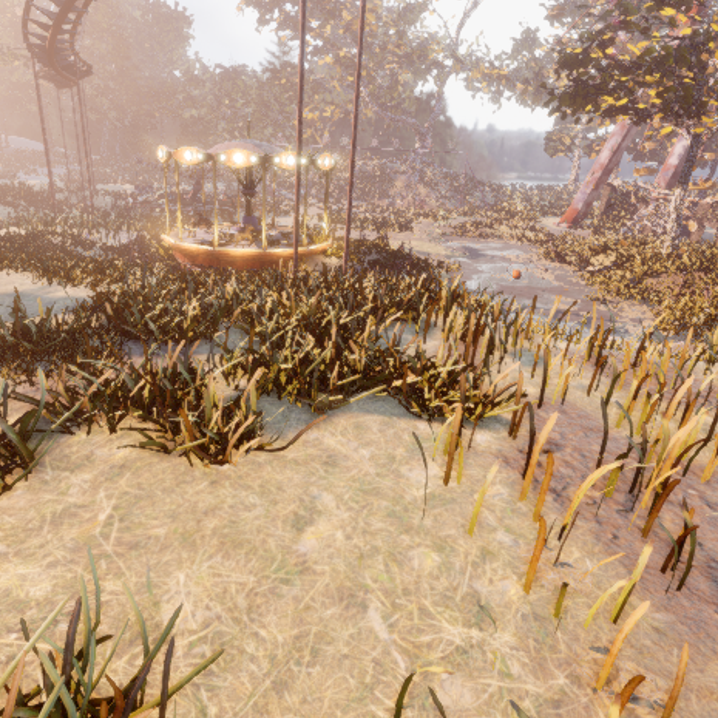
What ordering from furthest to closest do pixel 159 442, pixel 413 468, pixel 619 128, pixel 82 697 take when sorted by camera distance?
pixel 619 128
pixel 413 468
pixel 159 442
pixel 82 697

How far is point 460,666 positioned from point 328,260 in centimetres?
1849

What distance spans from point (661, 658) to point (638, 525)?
1924mm

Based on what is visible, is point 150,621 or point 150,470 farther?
point 150,470

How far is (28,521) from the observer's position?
16.8ft

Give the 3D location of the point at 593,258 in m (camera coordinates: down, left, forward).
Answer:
(-5.94, -13.62, 30.32)

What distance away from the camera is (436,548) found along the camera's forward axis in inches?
215

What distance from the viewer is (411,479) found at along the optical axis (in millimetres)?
6569

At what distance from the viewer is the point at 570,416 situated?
8.67 metres

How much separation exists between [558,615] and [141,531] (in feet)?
13.9

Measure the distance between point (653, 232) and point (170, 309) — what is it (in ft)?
141

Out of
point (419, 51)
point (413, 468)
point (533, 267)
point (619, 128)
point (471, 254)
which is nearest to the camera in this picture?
point (413, 468)

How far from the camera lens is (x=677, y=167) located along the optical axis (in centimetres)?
4568

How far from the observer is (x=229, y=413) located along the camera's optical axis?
6.99 meters

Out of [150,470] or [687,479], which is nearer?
[150,470]

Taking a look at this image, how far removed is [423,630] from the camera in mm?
4514

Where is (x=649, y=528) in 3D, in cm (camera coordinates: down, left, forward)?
(193, -328, 601)

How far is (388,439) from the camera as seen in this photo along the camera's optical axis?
7421 millimetres

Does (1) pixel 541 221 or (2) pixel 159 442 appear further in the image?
(1) pixel 541 221

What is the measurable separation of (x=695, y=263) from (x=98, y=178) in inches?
2421

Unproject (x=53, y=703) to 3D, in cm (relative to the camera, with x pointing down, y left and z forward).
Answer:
(202, 180, 279)

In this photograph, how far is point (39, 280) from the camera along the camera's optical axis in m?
13.6

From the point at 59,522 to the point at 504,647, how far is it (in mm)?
4631
